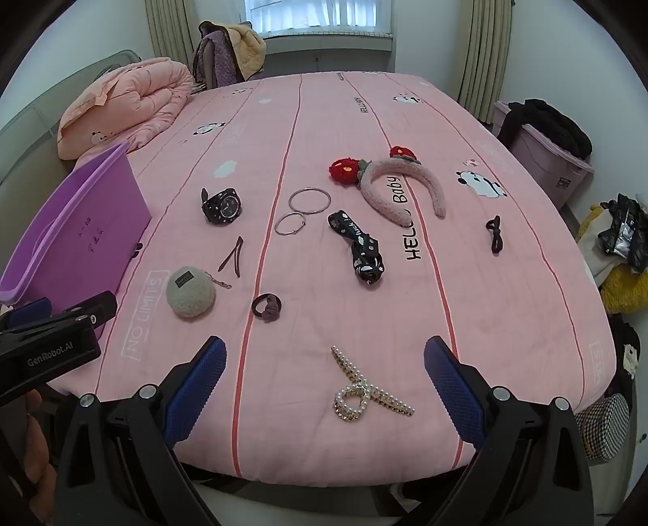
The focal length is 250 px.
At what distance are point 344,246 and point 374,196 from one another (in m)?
0.10

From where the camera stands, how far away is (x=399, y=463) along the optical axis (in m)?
0.20

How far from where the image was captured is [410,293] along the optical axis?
0.31 metres

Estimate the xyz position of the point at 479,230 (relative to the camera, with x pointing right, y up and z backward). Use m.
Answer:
(0.261, 0.079, -0.361)

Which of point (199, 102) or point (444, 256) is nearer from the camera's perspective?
point (444, 256)

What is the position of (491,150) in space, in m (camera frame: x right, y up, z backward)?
(0.478, 0.362, -0.530)

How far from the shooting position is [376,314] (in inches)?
11.56

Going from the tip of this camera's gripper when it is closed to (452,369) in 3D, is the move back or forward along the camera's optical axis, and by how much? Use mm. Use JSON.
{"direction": "back", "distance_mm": 44}

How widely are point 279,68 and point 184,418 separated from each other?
309.5 cm

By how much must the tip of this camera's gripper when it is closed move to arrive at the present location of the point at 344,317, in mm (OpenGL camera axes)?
(22, -12, -164)

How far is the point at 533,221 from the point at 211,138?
908 millimetres

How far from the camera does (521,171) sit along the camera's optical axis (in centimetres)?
48.2

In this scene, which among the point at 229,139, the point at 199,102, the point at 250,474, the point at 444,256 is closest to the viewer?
the point at 250,474

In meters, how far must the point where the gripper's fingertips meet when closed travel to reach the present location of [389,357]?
0.16

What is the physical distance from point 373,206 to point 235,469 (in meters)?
0.42

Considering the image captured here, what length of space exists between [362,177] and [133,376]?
47.8cm

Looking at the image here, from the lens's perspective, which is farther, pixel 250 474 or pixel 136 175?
pixel 136 175

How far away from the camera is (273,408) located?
0.23 meters

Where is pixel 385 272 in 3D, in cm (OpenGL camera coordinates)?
(8.0, 0.5, -32.8)

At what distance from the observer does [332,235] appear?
1.215 feet

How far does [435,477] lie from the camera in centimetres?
19.2

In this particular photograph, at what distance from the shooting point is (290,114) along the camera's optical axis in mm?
699

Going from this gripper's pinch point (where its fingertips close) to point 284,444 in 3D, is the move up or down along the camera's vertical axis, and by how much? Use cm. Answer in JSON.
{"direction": "down", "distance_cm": 13.8}

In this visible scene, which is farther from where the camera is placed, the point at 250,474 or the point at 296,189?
the point at 296,189

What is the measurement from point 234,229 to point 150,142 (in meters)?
0.88

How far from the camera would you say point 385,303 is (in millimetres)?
302

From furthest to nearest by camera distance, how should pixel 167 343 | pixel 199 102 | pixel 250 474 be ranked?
pixel 199 102 > pixel 167 343 > pixel 250 474
